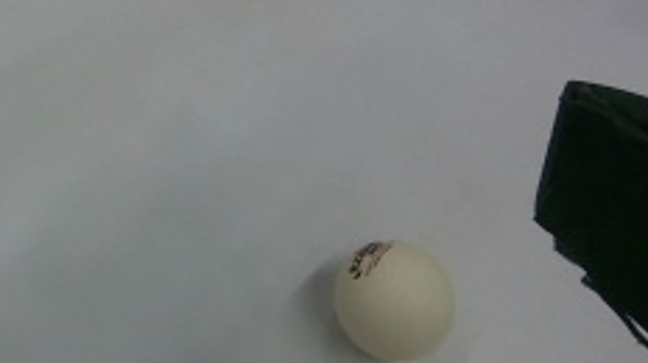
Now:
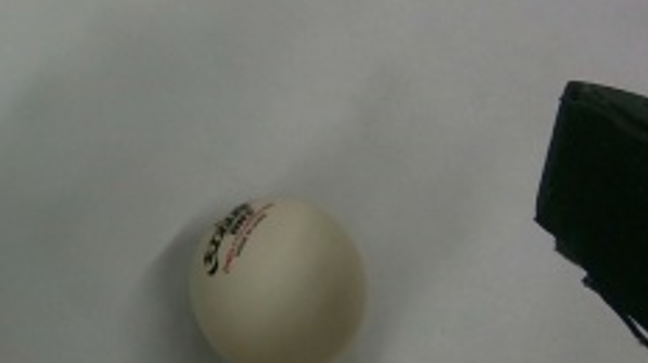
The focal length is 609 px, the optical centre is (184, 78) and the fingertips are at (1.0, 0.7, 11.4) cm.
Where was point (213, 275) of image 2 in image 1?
[357, 278]
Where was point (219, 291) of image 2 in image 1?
[359, 290]
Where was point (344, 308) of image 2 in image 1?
[441, 313]
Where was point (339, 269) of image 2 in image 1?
[438, 287]
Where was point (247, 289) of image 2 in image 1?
[379, 288]
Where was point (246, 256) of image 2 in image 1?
[379, 268]
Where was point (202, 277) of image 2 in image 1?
[347, 283]
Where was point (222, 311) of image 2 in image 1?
[361, 302]
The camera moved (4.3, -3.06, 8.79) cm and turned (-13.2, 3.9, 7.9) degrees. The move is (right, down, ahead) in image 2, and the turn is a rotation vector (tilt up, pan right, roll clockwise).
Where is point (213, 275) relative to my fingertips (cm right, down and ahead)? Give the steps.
In image 1: (357, 278)
Lens distortion: small
Corrected for the turn = (357, 278) rotated by (13.2, -3.9, -7.9) degrees = (322, 108)
Disparity in y = 108 - 275 = -167 px
Pixels from centre = 108 - 78 = 30 px
Depth = (focal length * move down - pixels from centre * move ahead) / disparity = (609 * (-3.06) - 30 * 8.79) / (-167) = (-1863.54 - 263.7) / (-167) = -2127.24 / (-167) = 12.7 cm
Right of the camera = (x - centre x) * depth / focal length = (213 - 184) * 12.7 / 609 = 0.6 cm
Down from the camera = (y - centre y) * depth / focal length = (275 - 78) * 12.7 / 609 = 4.1 cm
From the fingertips = (right, down, depth) - fingertips = (0.6, 4.1, 12.7) - (1.0, 0.7, 11.4) = (-0.4, 3.4, 1.3) cm
Would the fingertips close on that exact spot? no
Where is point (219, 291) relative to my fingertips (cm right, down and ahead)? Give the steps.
In image 1: (359, 290)
Lens distortion: small
Corrected for the turn = (359, 290) rotated by (13.2, -3.9, -7.9) degrees = (324, 119)
Disparity in y = 119 - 291 = -172 px
Pixels from centre = 119 - 78 = 41 px
Depth = (focal length * move down - pixels from centre * move ahead) / disparity = (609 * (-3.06) - 41 * 8.79) / (-172) = (-1863.54 - 360.39) / (-172) = -2223.93 / (-172) = 12.9 cm
Right of the camera = (x - centre x) * depth / focal length = (219 - 184) * 12.9 / 609 = 0.7 cm
Down from the camera = (y - centre y) * depth / focal length = (291 - 78) * 12.9 / 609 = 4.5 cm
From the fingertips = (right, down, depth) - fingertips = (0.7, 4.5, 12.9) - (1.0, 0.7, 11.4) = (-0.3, 3.8, 1.5) cm
Would the fingertips close on that exact spot? no
